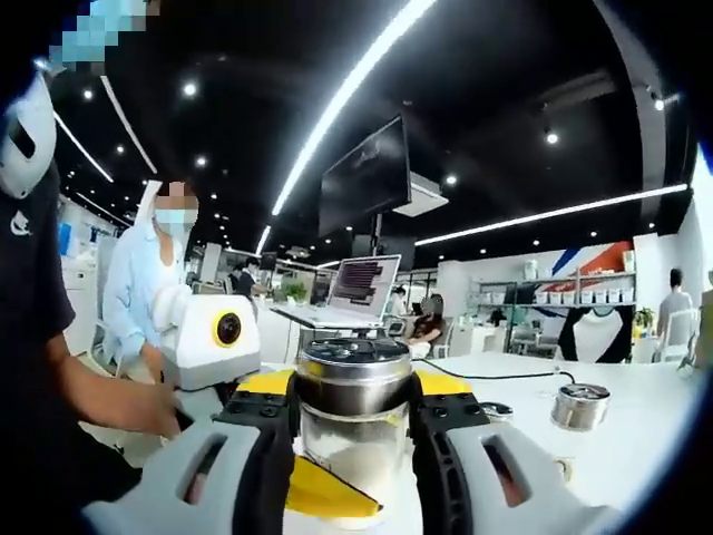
Question: depth from camera for pixel <419, 255>
A rough figure will do.
Answer: 19 feet

Question: How far is pixel <478, 298> from me, looking through this camera? A rough figure will do.
Answer: 16 feet

Question: is the bottle at pixel <354, 417> behind pixel <193, 326> depth-wise
Answer: no

Question: From the camera, how far is pixel <292, 201>? A rough figure will do.
Answer: 16 feet

Question: What's the camera depth reading for pixel <456, 273>? A rough figure will do.
Answer: 18 feet

Question: Work out how far pixel <487, 371> is from the camera's viewpoint. A rough figure will do.
Answer: 2 feet

Question: So how far away from us is pixel <260, 309> in this picture? A rough figure will do.
Answer: 6 feet

